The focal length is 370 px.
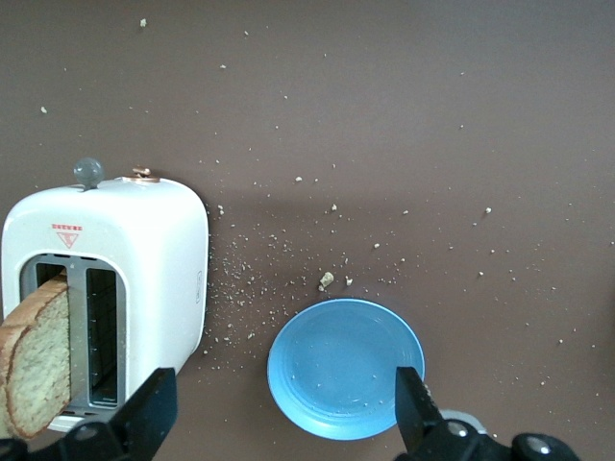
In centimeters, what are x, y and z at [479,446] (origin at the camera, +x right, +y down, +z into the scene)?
(4.5, 5.6, 9.8)

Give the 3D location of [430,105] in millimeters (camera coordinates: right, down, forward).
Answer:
(137, -147, 422)

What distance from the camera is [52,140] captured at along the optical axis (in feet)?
1.427

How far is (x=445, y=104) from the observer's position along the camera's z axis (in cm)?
42.1

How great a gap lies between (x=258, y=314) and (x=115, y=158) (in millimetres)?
255

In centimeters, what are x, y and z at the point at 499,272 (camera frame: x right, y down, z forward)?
(23.5, 4.7, 46.1)

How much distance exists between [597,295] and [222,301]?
1.554ft

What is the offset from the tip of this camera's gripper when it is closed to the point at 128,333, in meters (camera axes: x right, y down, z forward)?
(-0.141, 0.020, 0.143)

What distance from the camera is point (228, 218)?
1.482 ft

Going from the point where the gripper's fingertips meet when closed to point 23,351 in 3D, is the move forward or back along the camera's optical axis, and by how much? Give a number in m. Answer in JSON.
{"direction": "forward", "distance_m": 0.094}

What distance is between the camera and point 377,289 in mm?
468

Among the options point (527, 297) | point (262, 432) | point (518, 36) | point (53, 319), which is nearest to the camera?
point (53, 319)

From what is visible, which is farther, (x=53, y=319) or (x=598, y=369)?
(x=598, y=369)

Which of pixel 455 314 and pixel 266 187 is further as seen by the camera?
pixel 455 314

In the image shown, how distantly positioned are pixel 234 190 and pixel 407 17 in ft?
0.895

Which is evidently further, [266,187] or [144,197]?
[266,187]

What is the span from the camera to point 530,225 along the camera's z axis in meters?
0.448

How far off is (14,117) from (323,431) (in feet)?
1.765

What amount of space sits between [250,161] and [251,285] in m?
0.153

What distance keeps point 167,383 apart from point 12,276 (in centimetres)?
24.6

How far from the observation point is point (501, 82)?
1.362ft

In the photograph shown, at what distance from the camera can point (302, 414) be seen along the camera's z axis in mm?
488

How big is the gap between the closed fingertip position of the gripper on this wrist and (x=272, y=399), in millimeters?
376

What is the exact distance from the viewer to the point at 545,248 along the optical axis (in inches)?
17.87

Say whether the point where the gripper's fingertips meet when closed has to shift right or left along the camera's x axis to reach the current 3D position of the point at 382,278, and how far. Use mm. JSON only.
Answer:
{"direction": "right", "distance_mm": 100}

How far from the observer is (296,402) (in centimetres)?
49.0

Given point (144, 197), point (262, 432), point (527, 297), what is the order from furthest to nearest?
point (262, 432)
point (527, 297)
point (144, 197)
